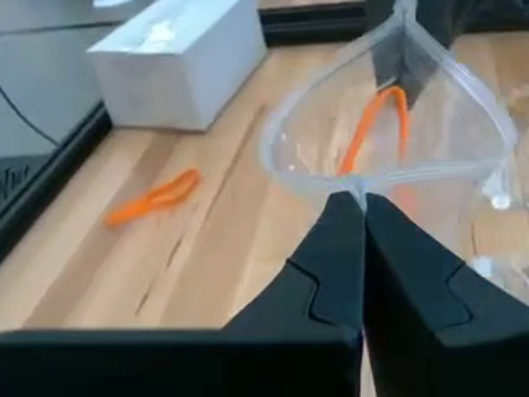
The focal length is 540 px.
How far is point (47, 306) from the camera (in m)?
0.341
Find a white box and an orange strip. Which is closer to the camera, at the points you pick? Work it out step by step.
White box: pixel (177, 59), depth ≈ 45.8 cm
Orange strip: pixel (169, 192), depth ≈ 41.5 cm
Comparison: 41.5 < 45.8
Closer: orange strip
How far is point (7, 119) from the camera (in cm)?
215.7
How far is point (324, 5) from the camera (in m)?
0.647
